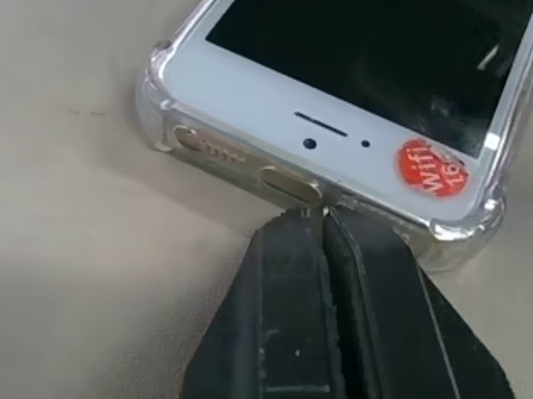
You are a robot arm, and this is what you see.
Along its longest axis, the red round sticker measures 0.012 m.
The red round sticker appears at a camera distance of 0.109 m.
